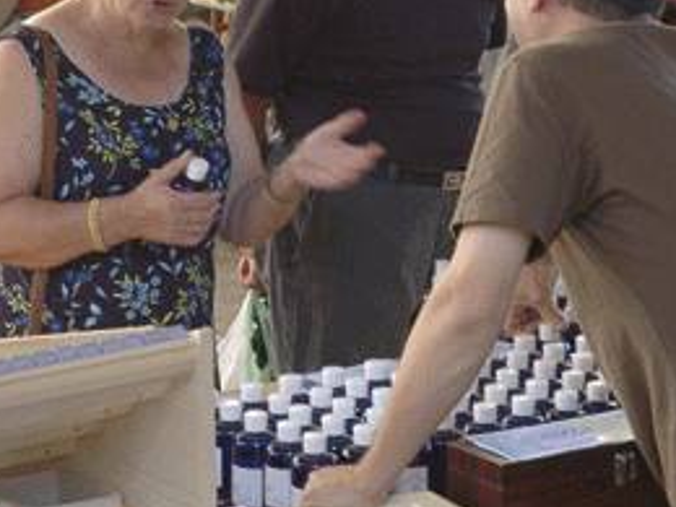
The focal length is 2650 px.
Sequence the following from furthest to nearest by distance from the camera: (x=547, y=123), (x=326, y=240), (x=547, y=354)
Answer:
(x=326, y=240), (x=547, y=354), (x=547, y=123)

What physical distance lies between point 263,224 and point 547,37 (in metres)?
0.96

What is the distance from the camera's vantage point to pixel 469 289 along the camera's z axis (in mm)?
2946

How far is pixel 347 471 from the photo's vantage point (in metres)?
3.07

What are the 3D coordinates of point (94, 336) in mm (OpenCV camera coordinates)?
(-263, 90, 2873)

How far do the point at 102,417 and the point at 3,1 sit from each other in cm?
262

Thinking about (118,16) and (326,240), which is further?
(326,240)

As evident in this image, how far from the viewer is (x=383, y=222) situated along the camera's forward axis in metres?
4.41

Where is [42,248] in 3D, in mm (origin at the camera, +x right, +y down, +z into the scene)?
(-404, -7, 3643)

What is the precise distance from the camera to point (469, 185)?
296cm

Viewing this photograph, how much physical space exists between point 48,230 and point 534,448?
0.82 meters

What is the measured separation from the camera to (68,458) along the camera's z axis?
3.03 m

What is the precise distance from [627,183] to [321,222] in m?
1.51

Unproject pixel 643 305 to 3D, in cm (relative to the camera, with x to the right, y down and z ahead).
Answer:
(34, 6, 294)

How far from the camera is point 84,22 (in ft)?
12.2

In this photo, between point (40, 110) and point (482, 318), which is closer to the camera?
point (482, 318)

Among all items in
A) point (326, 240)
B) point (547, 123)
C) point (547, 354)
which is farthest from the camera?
point (326, 240)

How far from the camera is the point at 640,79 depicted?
293cm

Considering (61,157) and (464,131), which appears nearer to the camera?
(61,157)

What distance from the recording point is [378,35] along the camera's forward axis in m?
4.32

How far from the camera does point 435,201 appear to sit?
447cm

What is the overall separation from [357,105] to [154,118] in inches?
28.3

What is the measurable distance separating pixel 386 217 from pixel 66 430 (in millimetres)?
1576
